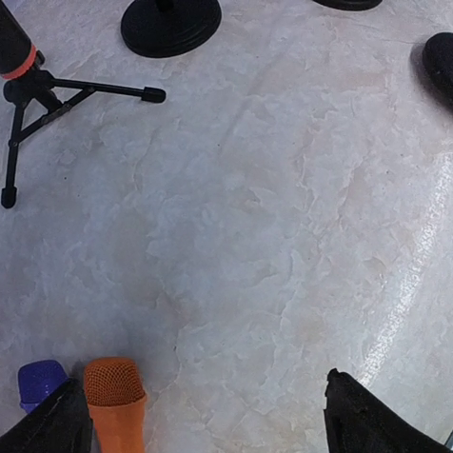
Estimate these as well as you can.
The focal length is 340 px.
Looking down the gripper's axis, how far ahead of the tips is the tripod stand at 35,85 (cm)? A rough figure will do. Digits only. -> 21
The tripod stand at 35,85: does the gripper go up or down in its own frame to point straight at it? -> up
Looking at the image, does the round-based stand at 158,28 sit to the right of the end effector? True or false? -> False.
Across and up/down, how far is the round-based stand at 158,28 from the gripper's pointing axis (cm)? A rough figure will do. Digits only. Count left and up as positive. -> +4, +14
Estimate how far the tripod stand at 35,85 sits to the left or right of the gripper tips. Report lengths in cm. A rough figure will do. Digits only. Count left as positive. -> +14
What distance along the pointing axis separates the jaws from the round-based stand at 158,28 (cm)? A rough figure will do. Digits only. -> 30
